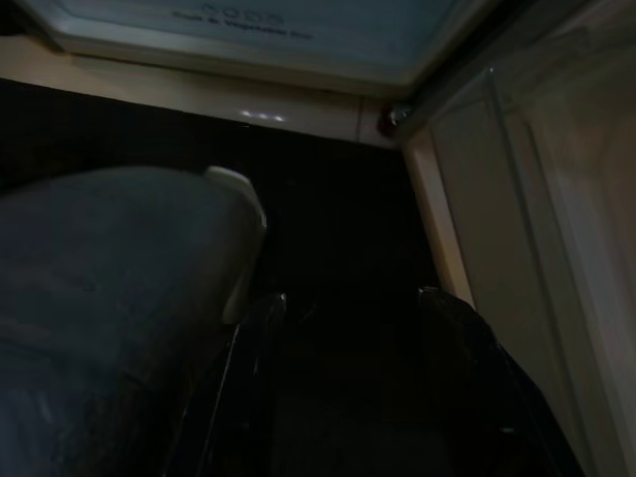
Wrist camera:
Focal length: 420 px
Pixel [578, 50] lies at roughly 246 millimeters from the camera.
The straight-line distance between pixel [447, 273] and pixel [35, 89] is 595 millimeters.
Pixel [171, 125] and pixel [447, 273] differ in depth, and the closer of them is pixel [447, 273].
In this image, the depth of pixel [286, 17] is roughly 457 millimeters.
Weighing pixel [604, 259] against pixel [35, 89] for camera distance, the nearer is pixel [604, 259].
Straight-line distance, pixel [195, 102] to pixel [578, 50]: 480 millimeters.
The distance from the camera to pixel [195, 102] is 588 millimeters.
